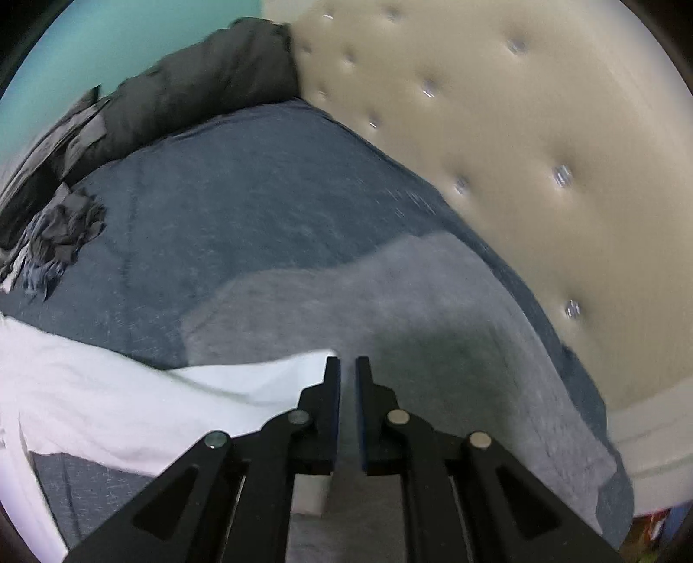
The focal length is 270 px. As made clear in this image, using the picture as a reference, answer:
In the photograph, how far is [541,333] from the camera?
21.7 cm

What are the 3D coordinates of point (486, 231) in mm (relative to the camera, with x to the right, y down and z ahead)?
(158, -74, 266)

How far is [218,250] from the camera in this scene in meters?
0.279

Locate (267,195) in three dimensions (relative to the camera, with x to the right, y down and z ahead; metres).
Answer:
(-0.105, -0.136, 0.326)

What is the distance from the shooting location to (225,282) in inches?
10.13

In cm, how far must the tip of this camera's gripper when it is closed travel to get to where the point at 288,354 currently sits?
4.6

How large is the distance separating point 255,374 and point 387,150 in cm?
36.5

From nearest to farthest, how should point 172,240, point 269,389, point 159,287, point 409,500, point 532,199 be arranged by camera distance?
point 409,500 < point 269,389 < point 532,199 < point 159,287 < point 172,240

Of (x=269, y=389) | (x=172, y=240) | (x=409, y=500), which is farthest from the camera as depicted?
(x=172, y=240)

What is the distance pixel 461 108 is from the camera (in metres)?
0.215

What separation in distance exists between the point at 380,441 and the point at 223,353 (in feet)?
0.417

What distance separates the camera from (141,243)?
284mm

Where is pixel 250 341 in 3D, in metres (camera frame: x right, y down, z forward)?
(-0.062, 0.028, 0.163)

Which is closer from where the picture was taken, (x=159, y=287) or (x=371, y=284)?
(x=371, y=284)

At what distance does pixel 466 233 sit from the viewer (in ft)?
0.895

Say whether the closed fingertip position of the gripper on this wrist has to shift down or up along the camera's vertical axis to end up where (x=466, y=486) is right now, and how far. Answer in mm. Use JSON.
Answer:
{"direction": "down", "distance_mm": 17}

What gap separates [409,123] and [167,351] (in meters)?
0.395

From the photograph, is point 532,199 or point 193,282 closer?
point 532,199

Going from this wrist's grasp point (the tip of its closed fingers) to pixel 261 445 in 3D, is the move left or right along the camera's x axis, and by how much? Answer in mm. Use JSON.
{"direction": "left", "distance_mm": 25}

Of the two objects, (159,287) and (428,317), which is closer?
(428,317)

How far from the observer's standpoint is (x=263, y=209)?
12.26 inches

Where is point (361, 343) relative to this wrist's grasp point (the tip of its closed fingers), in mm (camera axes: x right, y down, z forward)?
(7, -10, 22)

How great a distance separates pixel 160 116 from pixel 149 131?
4.7 cm

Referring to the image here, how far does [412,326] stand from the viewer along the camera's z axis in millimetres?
151

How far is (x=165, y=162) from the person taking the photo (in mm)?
389

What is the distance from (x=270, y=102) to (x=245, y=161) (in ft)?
0.871

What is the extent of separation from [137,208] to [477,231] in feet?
1.662
